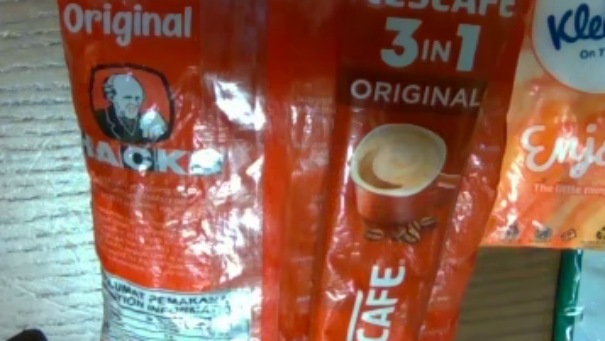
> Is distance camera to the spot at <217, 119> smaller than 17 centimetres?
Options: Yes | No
Yes
